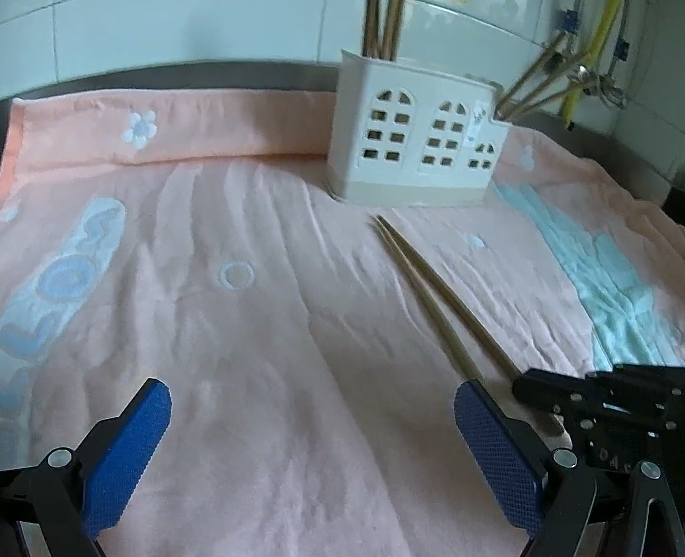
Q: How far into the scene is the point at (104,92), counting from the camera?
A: I'd say 28.5 centimeters.
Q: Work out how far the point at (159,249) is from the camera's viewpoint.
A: Close to 24.9 centimeters.
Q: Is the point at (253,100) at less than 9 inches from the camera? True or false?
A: false
